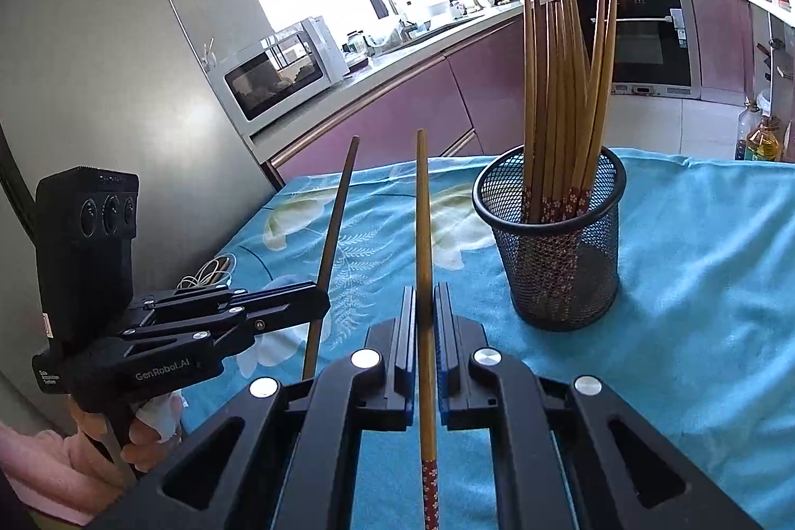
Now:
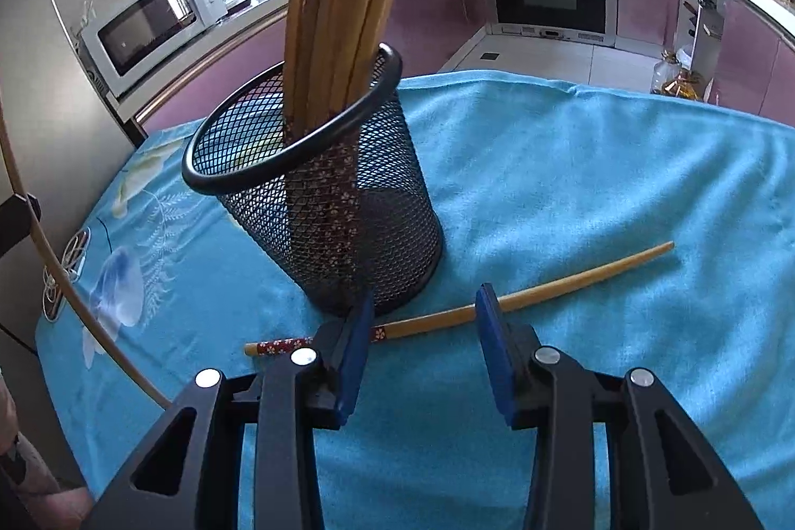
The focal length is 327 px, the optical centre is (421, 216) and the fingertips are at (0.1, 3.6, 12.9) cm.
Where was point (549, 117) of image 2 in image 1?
[673, 185]
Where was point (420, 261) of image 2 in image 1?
[607, 295]
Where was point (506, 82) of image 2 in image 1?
[641, 159]
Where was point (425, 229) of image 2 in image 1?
[613, 274]
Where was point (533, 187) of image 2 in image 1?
[669, 238]
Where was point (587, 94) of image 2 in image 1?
[697, 165]
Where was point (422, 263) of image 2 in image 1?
[609, 296]
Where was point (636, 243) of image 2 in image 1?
[734, 272]
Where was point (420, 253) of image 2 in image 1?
[608, 290]
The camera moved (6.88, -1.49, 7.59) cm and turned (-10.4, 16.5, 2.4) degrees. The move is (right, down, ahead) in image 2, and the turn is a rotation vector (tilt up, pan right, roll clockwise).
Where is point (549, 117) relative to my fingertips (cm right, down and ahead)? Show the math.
Match in image 1: (673, 185)
Lens distortion: too large to triangulate
Depth ≈ 21.1 cm
Right of the camera ≈ 9.0 cm
Down from the camera ≈ -7.0 cm
Offset = (right, down, depth) - fingertips = (9.0, -7.0, 21.1) - (0.1, 3.6, 12.9) = (8.9, -10.6, 8.2) cm
If I closed now, would that point be between the fingertips? no
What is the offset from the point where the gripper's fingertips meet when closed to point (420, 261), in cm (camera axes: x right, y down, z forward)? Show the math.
Match in image 1: (607, 295)
Lens distortion: too large to triangulate
Depth ≈ 14.6 cm
Right of the camera = (x - centre x) · depth / focal length = (420 - 421) · 14.6 / 327 = 0.0 cm
Down from the camera = (y - centre y) · depth / focal length = (261 - 216) · 14.6 / 327 = 2.0 cm
Offset = (right, down, depth) - fingertips = (0.0, 2.0, 14.6) - (0.1, 3.6, 12.9) = (-0.1, -1.6, 1.7) cm
If I closed now, would that point be between the fingertips? no
